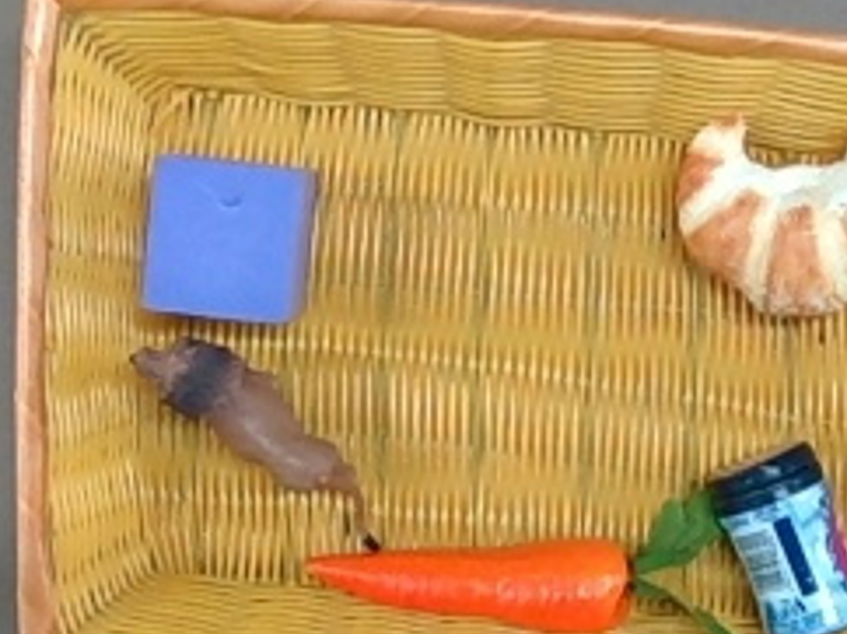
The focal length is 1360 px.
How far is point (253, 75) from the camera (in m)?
0.576
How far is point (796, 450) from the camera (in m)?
0.576
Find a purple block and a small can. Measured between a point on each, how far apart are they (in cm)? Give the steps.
Purple block: pixel (232, 225), depth ~ 54.1 cm
Small can: pixel (778, 513), depth ~ 56.5 cm
Offset across the image ~ 25.0 cm
Depth offset = 56.5 - 54.1 = 2.4 cm
Total distance = sqrt(offset across the image**2 + depth offset**2) = sqrt(25.0**2 + 2.4**2) = 25.1 cm
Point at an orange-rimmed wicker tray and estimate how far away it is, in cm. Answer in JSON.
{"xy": [512, 348], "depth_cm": 60.8}
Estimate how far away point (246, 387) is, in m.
0.555
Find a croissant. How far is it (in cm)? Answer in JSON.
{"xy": [785, 232], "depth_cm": 55.3}
